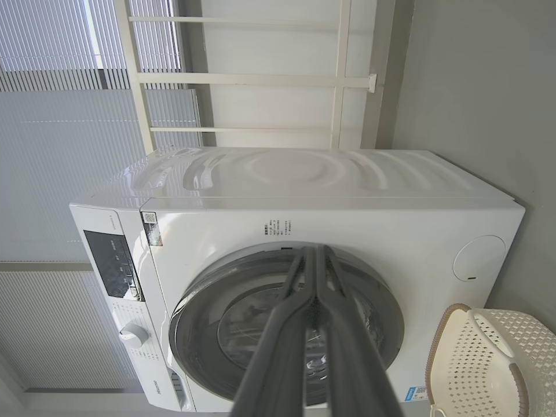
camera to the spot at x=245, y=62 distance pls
106 centimeters
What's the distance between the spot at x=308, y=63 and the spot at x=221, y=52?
32 centimeters
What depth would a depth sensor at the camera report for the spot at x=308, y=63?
105 centimeters
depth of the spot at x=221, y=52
105 centimeters
